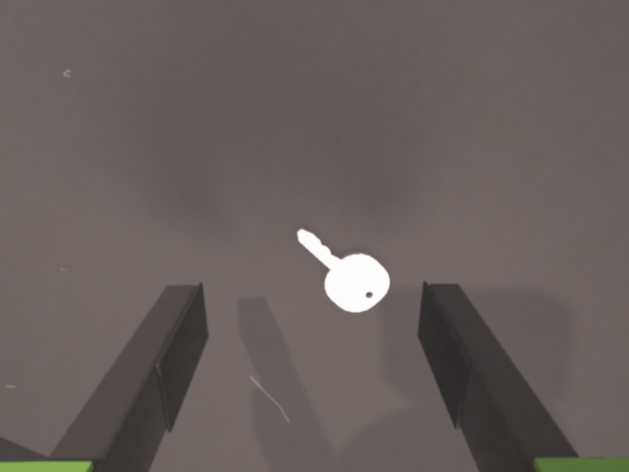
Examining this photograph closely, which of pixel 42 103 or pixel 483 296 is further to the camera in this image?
pixel 483 296

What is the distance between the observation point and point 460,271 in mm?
186

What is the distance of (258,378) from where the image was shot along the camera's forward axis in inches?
8.04

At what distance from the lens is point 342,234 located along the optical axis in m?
0.177

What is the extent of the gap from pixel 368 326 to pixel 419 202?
65mm

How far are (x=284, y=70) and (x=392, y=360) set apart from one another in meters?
0.143

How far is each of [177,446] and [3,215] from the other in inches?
5.62

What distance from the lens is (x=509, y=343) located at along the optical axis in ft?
0.662

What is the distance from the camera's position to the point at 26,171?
0.163 metres

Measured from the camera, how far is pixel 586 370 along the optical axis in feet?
0.687

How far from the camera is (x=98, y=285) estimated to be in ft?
0.598

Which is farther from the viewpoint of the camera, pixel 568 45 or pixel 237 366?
pixel 237 366

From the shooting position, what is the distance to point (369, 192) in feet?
0.561

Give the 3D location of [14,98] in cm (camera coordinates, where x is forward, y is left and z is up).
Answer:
(15.3, 11.3, 5.2)

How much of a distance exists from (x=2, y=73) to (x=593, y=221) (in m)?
0.246

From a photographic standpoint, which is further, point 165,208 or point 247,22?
point 165,208

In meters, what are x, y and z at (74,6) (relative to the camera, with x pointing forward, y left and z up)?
(0.142, 0.084, 0.081)
